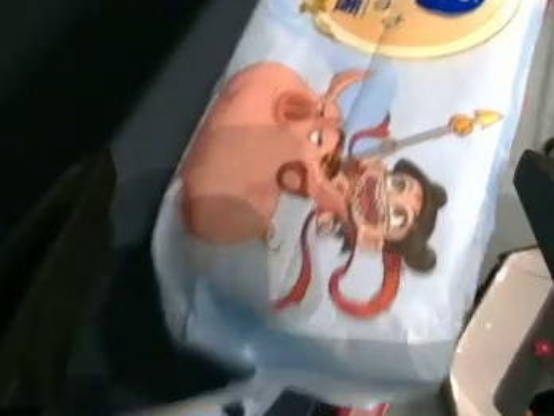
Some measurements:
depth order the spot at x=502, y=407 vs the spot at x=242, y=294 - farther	the spot at x=502, y=407
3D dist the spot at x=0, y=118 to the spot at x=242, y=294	0.194 m
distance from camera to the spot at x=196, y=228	0.122 m
